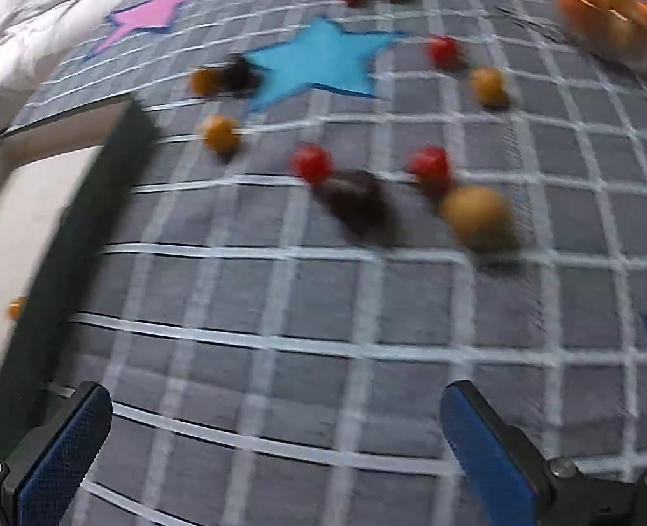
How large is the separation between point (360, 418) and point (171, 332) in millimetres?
95

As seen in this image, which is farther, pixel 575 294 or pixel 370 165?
pixel 370 165

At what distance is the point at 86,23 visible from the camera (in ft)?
2.896

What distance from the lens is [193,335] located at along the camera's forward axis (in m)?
0.169

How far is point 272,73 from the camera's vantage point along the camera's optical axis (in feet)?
0.829

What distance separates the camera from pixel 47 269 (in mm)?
172

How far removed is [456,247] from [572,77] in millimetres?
161

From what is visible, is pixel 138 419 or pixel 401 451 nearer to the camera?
pixel 401 451

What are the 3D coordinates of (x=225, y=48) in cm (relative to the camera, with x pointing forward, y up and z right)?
(29.0, 18.3, -7.7)

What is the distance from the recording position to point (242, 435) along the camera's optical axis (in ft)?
0.469

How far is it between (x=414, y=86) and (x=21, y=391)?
0.926ft

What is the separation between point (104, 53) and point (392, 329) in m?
0.463

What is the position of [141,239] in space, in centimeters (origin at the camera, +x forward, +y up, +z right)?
(20.3, 1.4, -10.1)

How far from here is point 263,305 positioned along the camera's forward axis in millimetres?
169

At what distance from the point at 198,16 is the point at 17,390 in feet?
1.271

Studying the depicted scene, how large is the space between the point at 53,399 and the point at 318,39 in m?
0.300

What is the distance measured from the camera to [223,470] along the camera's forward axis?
0.137 meters

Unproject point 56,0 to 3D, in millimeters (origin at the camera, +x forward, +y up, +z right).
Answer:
(1185, 1244, -1169)

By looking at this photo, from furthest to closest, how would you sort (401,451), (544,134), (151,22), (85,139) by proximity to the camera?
(151,22) → (85,139) → (544,134) → (401,451)

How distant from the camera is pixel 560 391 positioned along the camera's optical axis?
4.91 inches

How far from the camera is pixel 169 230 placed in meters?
0.201

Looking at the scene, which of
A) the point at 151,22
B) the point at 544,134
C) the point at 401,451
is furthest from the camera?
the point at 151,22

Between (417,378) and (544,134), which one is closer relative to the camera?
(417,378)
